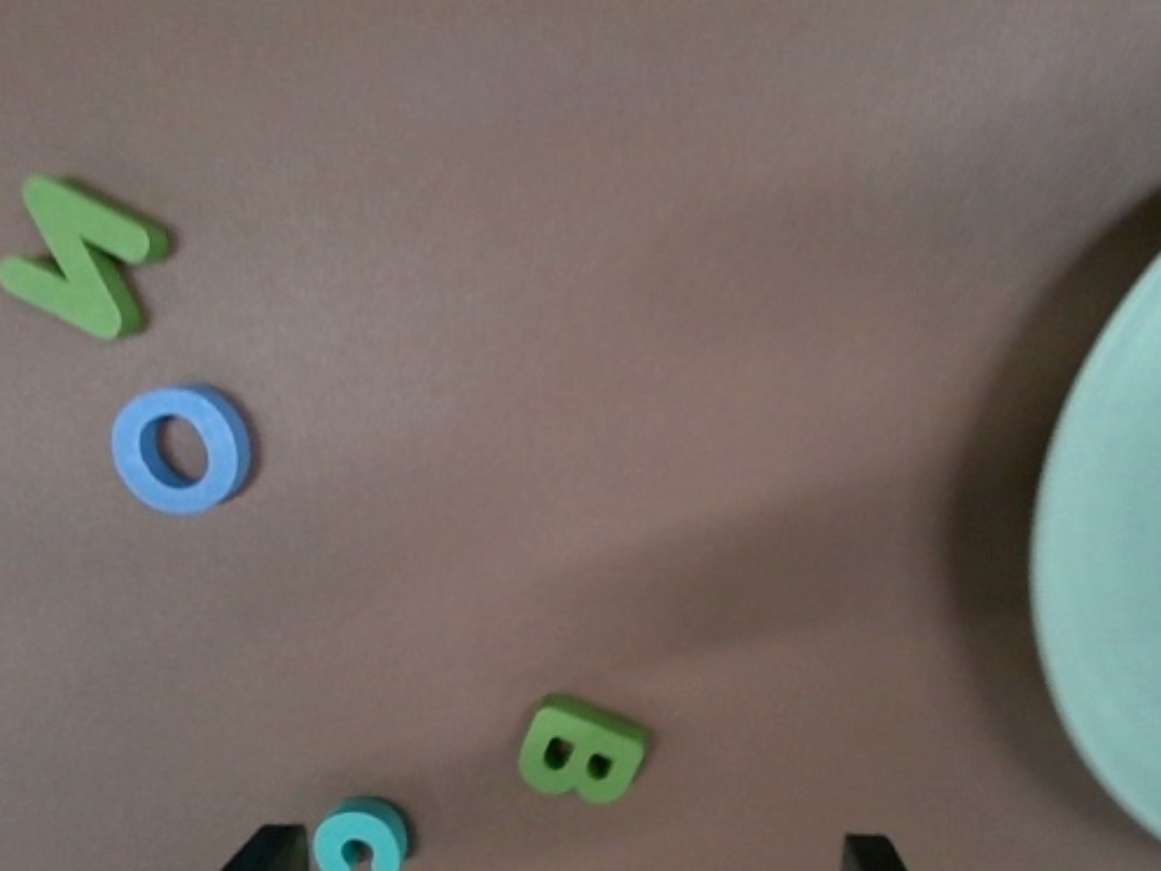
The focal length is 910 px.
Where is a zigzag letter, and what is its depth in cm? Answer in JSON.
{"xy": [82, 290], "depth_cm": 21.9}
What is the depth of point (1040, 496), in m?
0.214
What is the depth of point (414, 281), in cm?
22.3
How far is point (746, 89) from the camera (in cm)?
20.9
